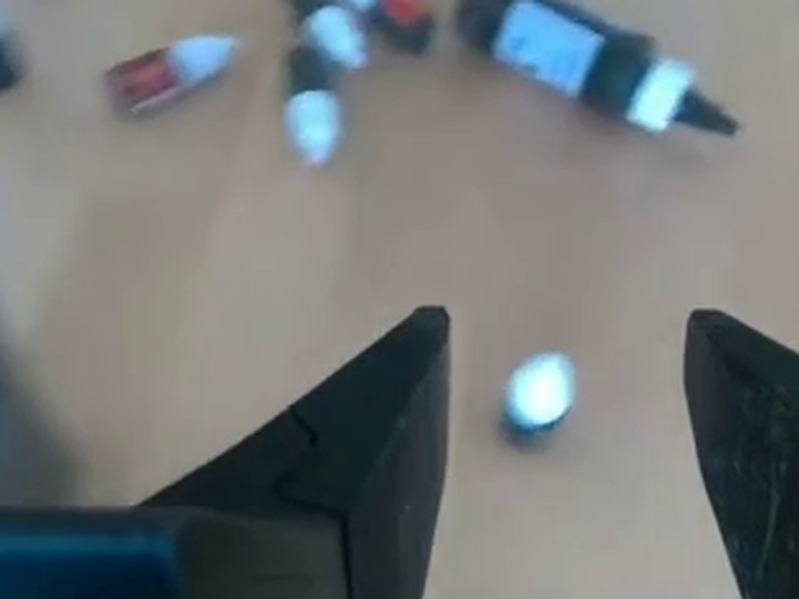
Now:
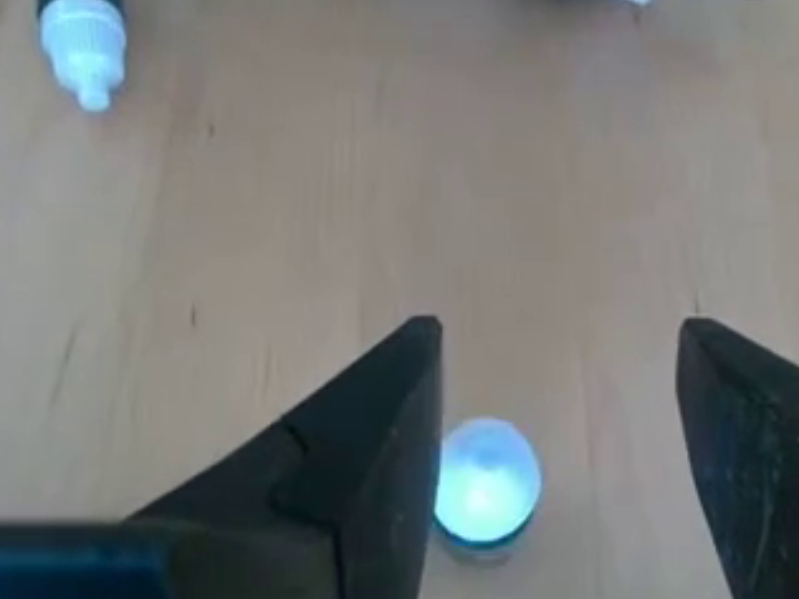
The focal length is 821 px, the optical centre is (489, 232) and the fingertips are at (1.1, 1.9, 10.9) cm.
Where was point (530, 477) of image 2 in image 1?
[568, 385]
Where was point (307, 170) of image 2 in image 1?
[442, 213]
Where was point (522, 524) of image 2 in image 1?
[562, 415]
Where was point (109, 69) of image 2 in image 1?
[330, 140]
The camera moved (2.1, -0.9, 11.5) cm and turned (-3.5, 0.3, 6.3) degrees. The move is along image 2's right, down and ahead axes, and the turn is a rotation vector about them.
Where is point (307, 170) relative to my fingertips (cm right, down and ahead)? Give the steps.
Same point in image 1: (442, 213)
Lens distortion: small
Corrected for the turn = (442, 213) rotated by (3.5, -0.3, -6.3) degrees = (433, 168)
Parallax in x = 433 - 307 = 126 px
Pixels from centre = 433 - 489 = -56 px
Depth = (focal length * move right - pixels from centre * move ahead) / parallax = (821 * 2.1 - (-56) * 11.5) / 126 = (1724.1 - (-644)) / 126 = 2368.1 / 126 = 18.8 cm
Right of the camera = (x - centre x) * depth / focal length = (307 - 489) * 18.8 / 821 = -4.2 cm
Down from the camera = (y - centre y) * depth / focal length = (170 - 232) * 18.8 / 821 = -1.4 cm
Offset = (right, down, depth) - fingertips = (-4.2, -1.4, 18.8) - (1.1, 1.9, 10.9) = (-5.3, -3.3, 7.9) cm
Between the fingers? no
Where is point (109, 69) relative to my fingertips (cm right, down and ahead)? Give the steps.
Same point in image 1: (330, 140)
Lens distortion: small
Corrected for the turn = (330, 140) rotated by (3.5, -0.3, -6.3) degrees = (312, 107)
Parallax in x = 312 - 109 = 203 px
Pixels from centre = 312 - 489 = -177 px
Depth = (focal length * move right - pixels from centre * move ahead) / parallax = (821 * 2.1 - (-177) * 11.5) / 203 = (1724.1 - (-2035.5)) / 203 = 3759.6 / 203 = 18.5 cm
Right of the camera = (x - centre x) * depth / focal length = (109 - 489) * 18.5 / 821 = -8.6 cm
Down from the camera = (y - centre y) * depth / focal length = (69 - 232) * 18.5 / 821 = -3.7 cm
Offset = (right, down, depth) - fingertips = (-8.6, -3.7, 18.5) - (1.1, 1.9, 10.9) = (-9.7, -5.6, 7.6) cm
Between the fingers? no
